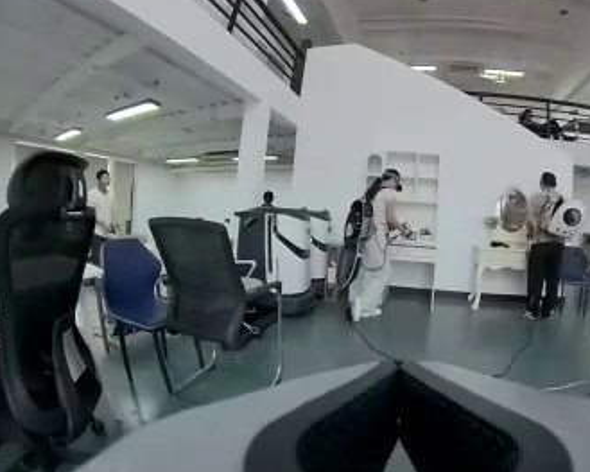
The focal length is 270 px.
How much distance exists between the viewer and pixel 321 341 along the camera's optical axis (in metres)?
2.190

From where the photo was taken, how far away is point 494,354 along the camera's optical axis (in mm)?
1606

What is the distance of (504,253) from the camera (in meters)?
2.499

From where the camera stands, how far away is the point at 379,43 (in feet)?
22.013

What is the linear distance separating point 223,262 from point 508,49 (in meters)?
8.693

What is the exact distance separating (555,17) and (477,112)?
15.022ft

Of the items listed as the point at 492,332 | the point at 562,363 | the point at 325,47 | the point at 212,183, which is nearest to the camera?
the point at 562,363

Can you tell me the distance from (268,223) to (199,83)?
2.231 m

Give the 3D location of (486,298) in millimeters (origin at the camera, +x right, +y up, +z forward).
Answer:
(2475, -888, 2926)

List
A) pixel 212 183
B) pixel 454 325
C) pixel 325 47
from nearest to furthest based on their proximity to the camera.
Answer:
pixel 454 325
pixel 325 47
pixel 212 183

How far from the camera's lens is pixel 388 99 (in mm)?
3415

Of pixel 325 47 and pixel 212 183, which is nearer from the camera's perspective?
pixel 325 47

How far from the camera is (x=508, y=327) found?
2021mm

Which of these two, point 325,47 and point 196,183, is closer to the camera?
point 325,47

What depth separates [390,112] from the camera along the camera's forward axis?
11.170 feet

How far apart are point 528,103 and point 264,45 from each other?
5.441 m

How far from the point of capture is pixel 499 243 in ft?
8.906

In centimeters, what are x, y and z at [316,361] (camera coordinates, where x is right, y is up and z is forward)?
(11.6, -90.1, 188.7)

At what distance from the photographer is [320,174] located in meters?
3.892

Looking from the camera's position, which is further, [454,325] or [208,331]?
[454,325]

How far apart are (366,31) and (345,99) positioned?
464.4 cm

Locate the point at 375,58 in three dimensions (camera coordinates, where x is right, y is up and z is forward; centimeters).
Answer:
(103.5, 267.7, 349.0)

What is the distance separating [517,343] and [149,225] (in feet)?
9.000
